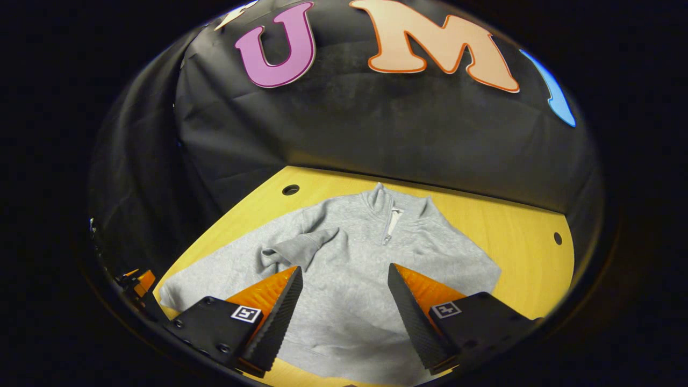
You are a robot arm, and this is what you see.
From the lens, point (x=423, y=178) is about 446 millimeters away.
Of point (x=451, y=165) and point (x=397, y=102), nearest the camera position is point (x=397, y=102).
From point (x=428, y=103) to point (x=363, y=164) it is 271 millimeters.
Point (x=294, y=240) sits 288 millimeters from the camera.
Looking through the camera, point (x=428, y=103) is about 297 millimeters away.
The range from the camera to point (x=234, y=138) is 522 millimeters.
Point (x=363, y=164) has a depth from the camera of 498 millimeters.
